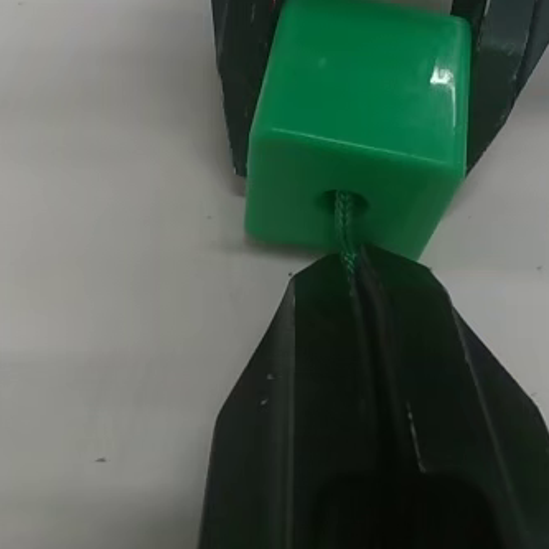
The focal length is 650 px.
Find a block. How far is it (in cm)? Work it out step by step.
Position in the image: (366, 83)
Endpoints: (255, 110), (466, 141)
Size in the image = √((466 - 255)² + (141 - 110)²) = 213 px
Real size ≈ 2.9 cm
Depth = focal length · real size / size in the image = 650 · 2.9 / 213 = 8.8 cm
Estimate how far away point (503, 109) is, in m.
0.102
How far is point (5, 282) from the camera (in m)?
0.100
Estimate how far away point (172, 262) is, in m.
0.103
